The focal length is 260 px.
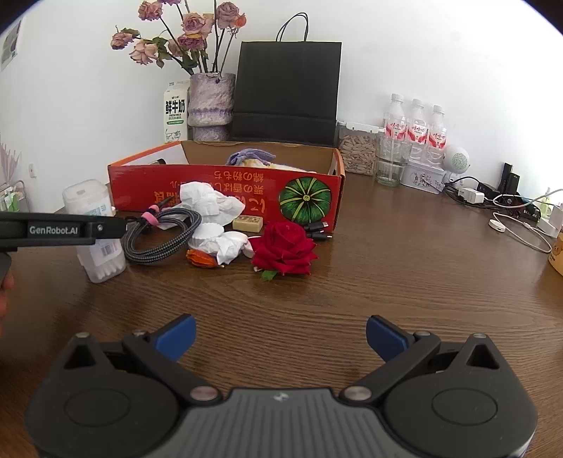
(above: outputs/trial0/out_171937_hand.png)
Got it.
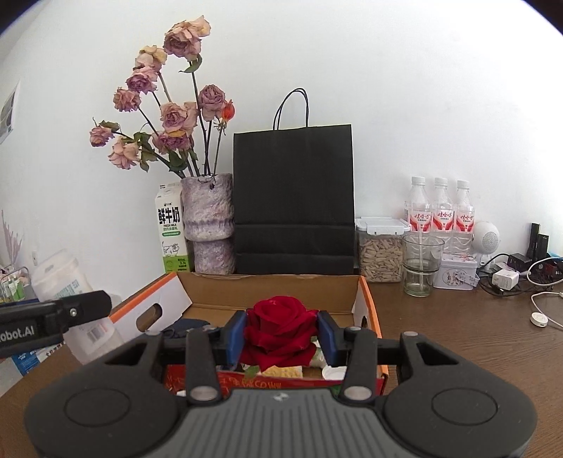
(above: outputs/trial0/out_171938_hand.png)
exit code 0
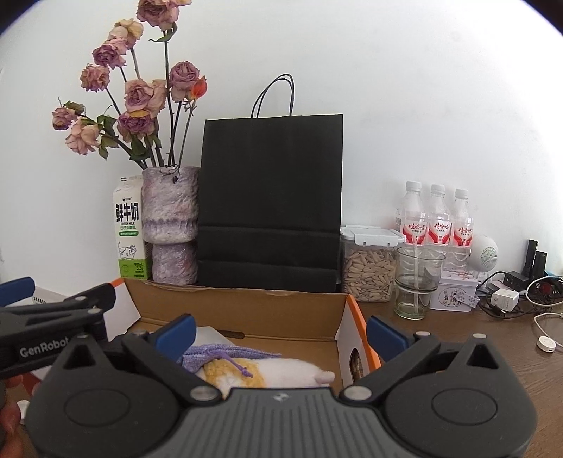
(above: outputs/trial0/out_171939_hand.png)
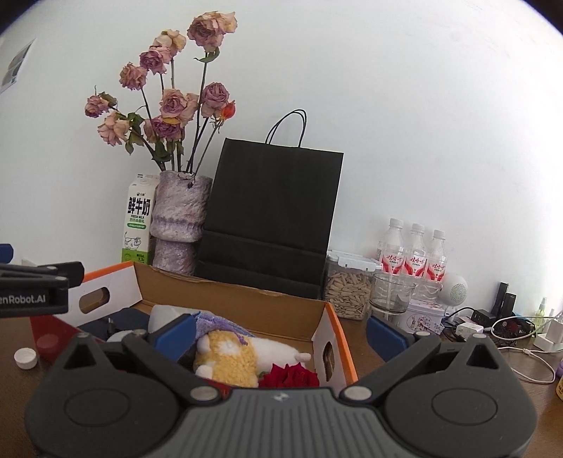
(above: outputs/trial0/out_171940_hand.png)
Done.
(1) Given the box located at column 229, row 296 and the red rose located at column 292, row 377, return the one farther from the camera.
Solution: box
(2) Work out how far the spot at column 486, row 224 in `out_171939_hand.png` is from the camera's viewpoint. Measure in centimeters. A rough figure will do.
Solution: 48
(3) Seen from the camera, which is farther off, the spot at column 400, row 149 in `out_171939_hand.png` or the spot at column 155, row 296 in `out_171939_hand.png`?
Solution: spot at column 400, row 149 in `out_171939_hand.png`
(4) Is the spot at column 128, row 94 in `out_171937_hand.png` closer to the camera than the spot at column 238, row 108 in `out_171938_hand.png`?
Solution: No
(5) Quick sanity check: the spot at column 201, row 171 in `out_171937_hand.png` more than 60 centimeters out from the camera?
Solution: No
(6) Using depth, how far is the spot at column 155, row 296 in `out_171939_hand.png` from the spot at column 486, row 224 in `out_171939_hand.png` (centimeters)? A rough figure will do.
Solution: 70
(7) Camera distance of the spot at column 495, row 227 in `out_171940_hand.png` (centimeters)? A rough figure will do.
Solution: 56
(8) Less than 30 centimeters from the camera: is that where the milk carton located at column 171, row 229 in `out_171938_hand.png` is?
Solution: No
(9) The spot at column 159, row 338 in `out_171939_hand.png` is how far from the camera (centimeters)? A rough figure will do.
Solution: 9
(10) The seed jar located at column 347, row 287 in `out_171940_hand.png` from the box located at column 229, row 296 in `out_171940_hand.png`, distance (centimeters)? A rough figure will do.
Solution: 24
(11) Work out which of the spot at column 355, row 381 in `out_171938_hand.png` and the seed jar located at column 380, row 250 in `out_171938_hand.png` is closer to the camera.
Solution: spot at column 355, row 381 in `out_171938_hand.png`
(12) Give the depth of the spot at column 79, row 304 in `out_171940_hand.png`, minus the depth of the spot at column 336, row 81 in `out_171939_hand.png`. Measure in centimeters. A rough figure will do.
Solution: -21
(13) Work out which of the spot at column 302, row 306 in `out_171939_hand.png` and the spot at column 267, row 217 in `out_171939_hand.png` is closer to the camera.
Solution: spot at column 302, row 306 in `out_171939_hand.png`
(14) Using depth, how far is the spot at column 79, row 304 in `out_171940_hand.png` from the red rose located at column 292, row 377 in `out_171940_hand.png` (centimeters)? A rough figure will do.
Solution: 27
